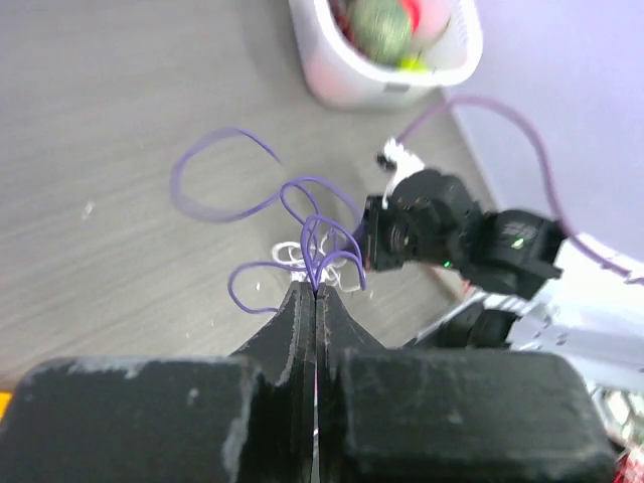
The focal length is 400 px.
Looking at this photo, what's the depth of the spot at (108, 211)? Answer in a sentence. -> The range from the camera to the spot at (108, 211) is 0.506 m.
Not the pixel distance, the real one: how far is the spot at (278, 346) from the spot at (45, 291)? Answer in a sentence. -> As the crow flies, the spot at (278, 346) to the spot at (45, 291) is 0.494 m.
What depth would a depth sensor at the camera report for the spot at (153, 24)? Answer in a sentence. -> From where the picture was taken, the spot at (153, 24) is about 0.581 m away.
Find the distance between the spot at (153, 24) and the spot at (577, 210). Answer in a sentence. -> The straight-line distance between the spot at (153, 24) and the spot at (577, 210) is 0.780 m.
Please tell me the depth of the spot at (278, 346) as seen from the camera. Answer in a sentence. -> The spot at (278, 346) appears at a camera distance of 0.086 m.
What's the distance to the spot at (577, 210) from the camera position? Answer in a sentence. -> The spot at (577, 210) sits 0.722 m from the camera.
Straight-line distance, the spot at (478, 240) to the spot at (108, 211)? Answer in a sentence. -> The spot at (478, 240) and the spot at (108, 211) are 0.450 m apart.
